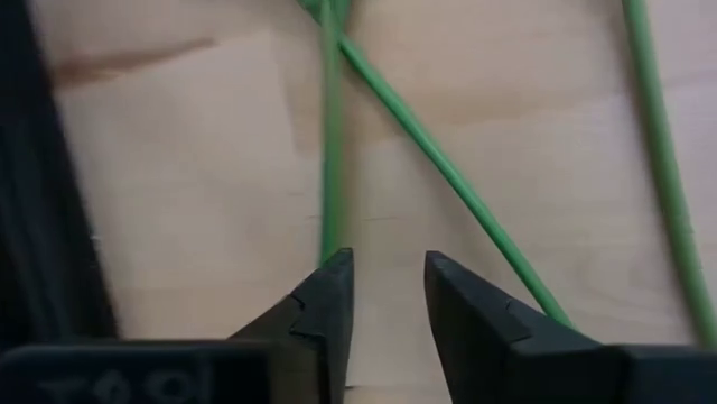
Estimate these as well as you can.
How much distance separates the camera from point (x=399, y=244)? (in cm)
about 12.2 centimeters
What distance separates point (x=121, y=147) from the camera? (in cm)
about 14.7 centimeters
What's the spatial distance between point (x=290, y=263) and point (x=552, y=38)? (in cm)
about 11.0 centimeters
